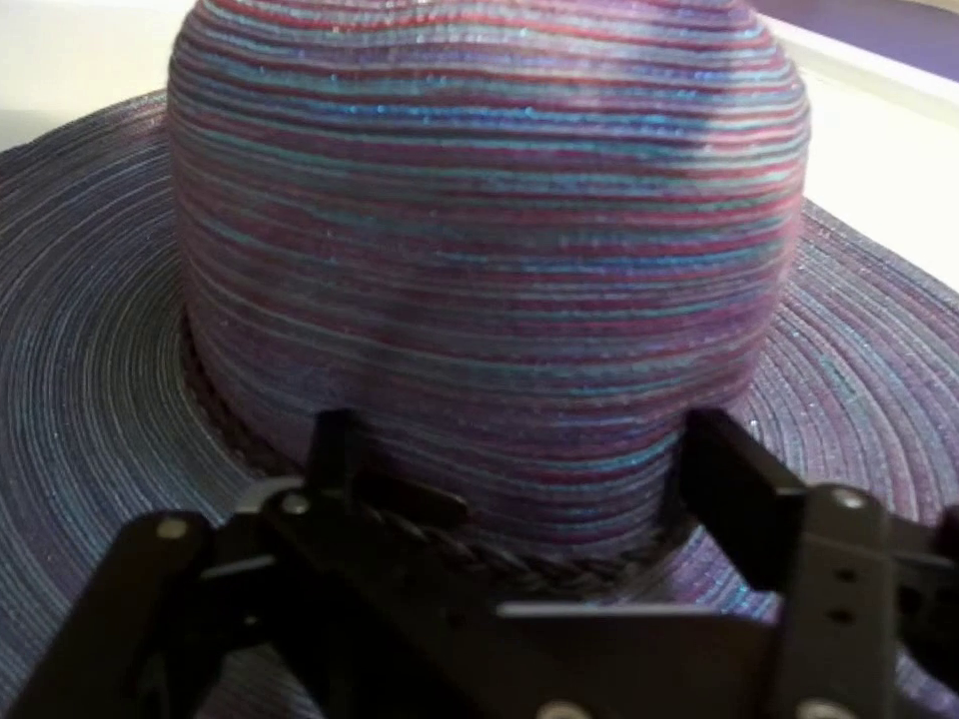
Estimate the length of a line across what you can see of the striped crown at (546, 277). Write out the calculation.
Real size ≈ 12.8 cm
Edges: (185, 277), (781, 277)
Size in the image = 781 - 185 = 596 px
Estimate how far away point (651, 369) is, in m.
0.14
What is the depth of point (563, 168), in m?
0.13
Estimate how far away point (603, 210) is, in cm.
12.8
